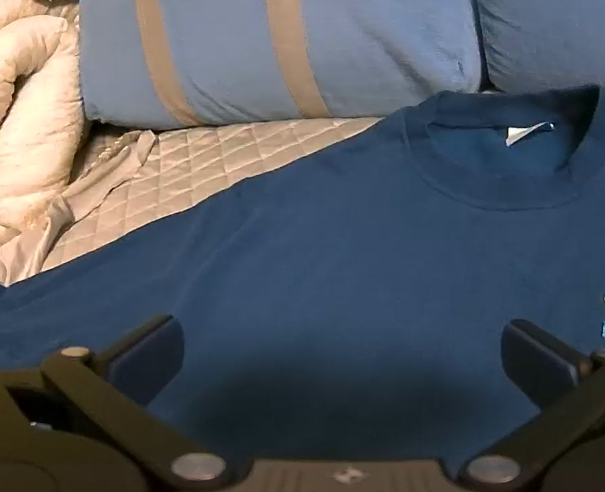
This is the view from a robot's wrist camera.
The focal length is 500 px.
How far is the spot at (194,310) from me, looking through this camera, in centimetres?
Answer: 35.3 cm
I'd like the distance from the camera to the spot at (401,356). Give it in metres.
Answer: 0.260 m
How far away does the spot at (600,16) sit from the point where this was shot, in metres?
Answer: 0.313 m
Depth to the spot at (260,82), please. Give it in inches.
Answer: 21.0 in
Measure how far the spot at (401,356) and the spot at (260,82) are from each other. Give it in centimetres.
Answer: 37.5 cm
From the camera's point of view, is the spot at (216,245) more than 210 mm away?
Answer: yes
